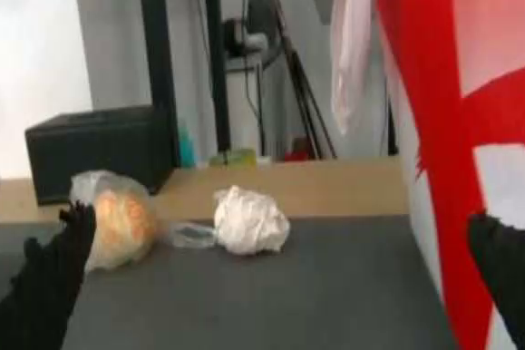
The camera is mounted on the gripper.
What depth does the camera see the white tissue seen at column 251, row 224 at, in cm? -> 47.3 cm
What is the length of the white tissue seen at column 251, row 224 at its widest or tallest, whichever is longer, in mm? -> 80 mm
